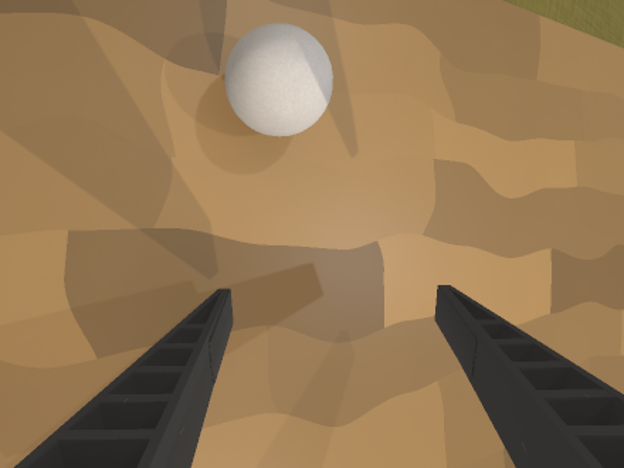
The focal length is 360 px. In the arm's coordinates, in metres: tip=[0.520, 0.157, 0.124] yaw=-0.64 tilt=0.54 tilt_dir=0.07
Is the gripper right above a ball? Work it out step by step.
Ball: at (278, 80)
Spot straight below the gripper: (301, 290)
Gap right in the picture ≈ -0.025 m
Gap up in the picture ≈ 0.080 m
Picture right, in the arm's axes = (cos(yaw), sin(yaw)) = (cos(-0.64), sin(-0.64)) = (0.802, -0.597)
Picture up, in the arm's axes = (-sin(yaw), cos(yaw)) = (0.597, 0.802)
Move = gap right * picture right + gap up * picture up = -0.025 * (0.802, -0.597) + 0.080 * (0.597, 0.802) = (0.028, 0.079) m
New position = tip + move = (0.520, 0.157) + (0.028, 0.079) = (0.548, 0.236) m
Distance to move = sqrt(0.028^2 + 0.079^2) = 0.084 m
Lined up (within 0.02 m)? 0.084 >= 0.02, so no
